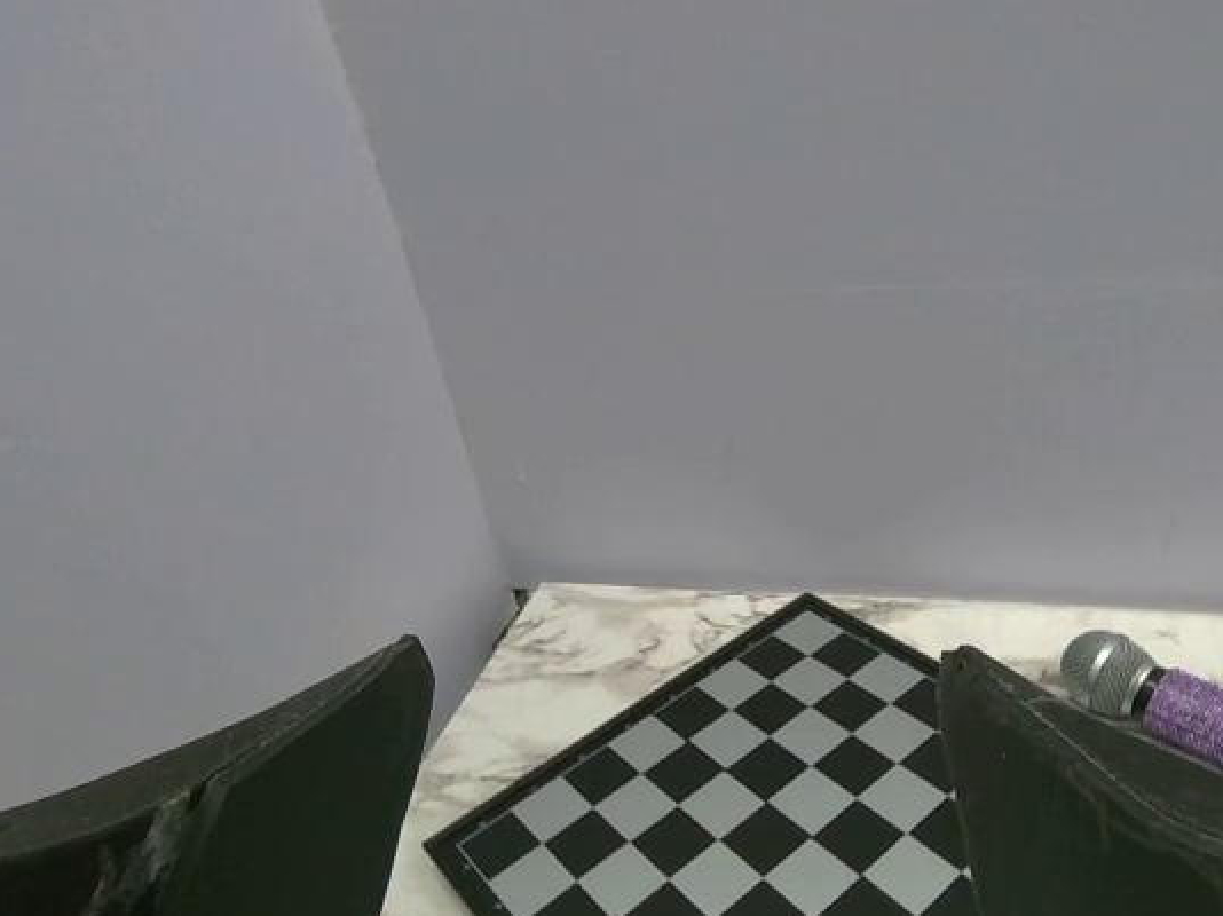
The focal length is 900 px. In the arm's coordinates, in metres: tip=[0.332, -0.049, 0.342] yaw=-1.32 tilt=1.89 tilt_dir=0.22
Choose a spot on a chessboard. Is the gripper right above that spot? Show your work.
Chessboard: pixel (724, 889)
Spot straight below the gripper: below the picture
Error right in the picture ≈ -0.019 m
Error up in the picture ≈ 0.188 m
Picture right, in the arm's axes = (cos(yaw), sin(yaw)) = (cos(-1.32), sin(-1.32)) = (0.248, -0.969)
Picture up, in the arm's axes = (-sin(yaw), cos(yaw)) = (0.969, 0.248)
Move = error right * picture right + error up * picture up = -0.019 * (0.248, -0.969) + 0.188 * (0.969, 0.248) = (0.177, 0.065) m
New position = tip + move = (0.332, -0.049) + (0.177, 0.065) = (0.509, 0.016) m
Length of the move = sqrt(0.177^2 + 0.065^2) = 0.189 m
Lined up (within 0.02 m)? 0.189 >= 0.02, so no
